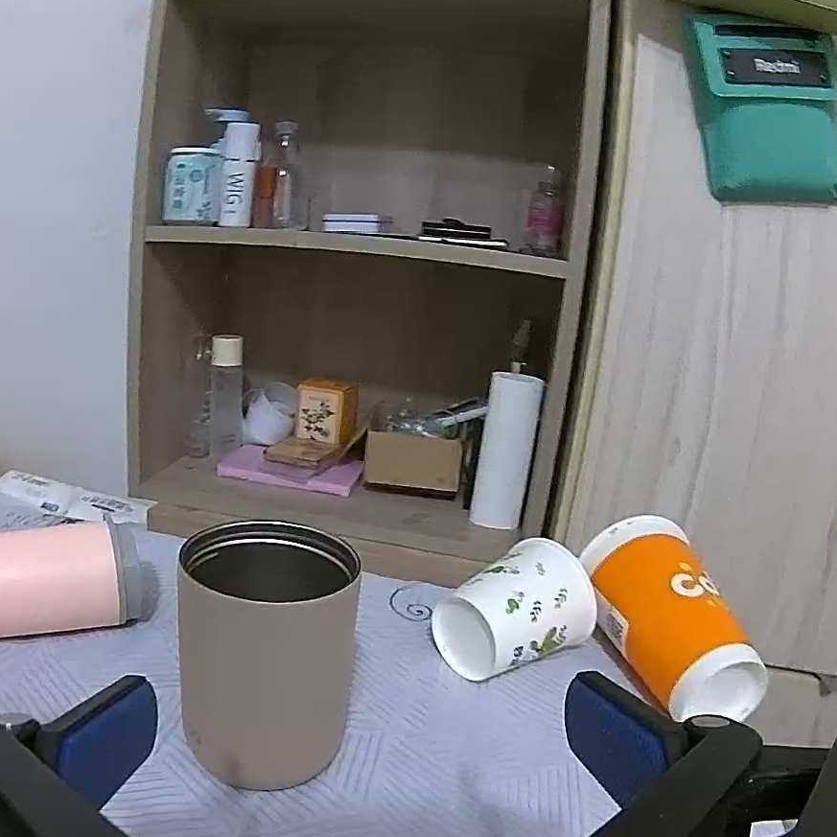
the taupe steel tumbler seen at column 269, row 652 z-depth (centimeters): 27.0
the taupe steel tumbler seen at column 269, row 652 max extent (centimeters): 12.2
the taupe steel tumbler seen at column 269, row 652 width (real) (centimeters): 7.3
